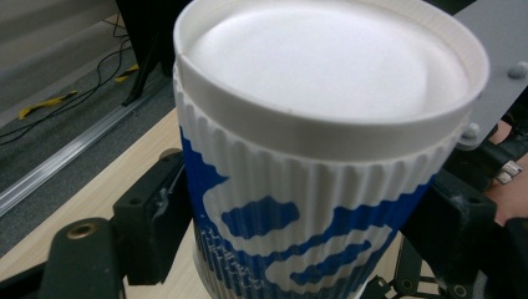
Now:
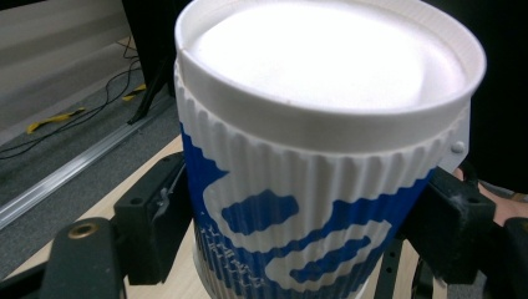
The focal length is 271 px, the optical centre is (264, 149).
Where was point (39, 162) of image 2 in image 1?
[34, 148]
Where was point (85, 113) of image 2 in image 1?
[77, 97]
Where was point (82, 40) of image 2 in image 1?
[67, 18]
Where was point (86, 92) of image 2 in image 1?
[77, 75]
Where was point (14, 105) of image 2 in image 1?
[2, 90]
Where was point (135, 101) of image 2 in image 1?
[128, 82]
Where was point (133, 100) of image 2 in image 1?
[126, 81]
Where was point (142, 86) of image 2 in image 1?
[135, 66]
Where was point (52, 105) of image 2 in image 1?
[43, 89]
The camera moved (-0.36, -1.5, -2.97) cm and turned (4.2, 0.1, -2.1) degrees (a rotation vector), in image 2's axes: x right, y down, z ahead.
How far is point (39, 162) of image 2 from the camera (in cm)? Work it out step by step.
Match in image 1: (34, 148)
Lens distortion: small
Without the rotation = (34, 148) rotated by (-4.2, -0.1, 2.1) degrees = (33, 159)
Parallax in x = 33 - 39 = -6 px, too small to triangulate
Depth by eye ≈ 127.1 cm
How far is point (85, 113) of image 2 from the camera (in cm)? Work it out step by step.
Match in image 1: (77, 97)
Lens distortion: small
Without the rotation = (77, 97) rotated by (-4.2, -0.1, 2.1) degrees = (80, 111)
Parallax in x = 80 - 85 = -5 px, too small to triangulate
Depth by eye ≈ 153.4 cm
